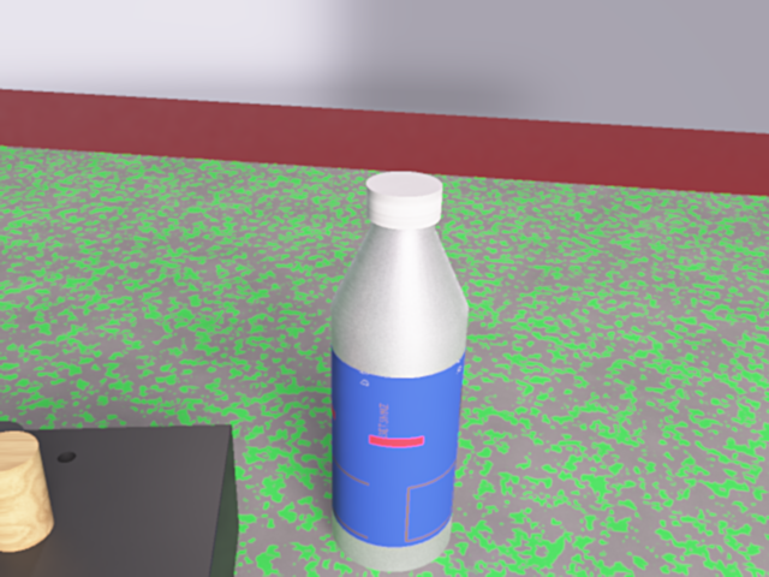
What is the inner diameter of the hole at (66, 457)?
~0.8 centimeters
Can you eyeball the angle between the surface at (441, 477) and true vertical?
~0 degrees
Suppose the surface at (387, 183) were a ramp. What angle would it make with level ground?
~0 degrees
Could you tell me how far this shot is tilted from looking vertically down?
~63 degrees
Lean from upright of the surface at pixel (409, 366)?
~0 degrees
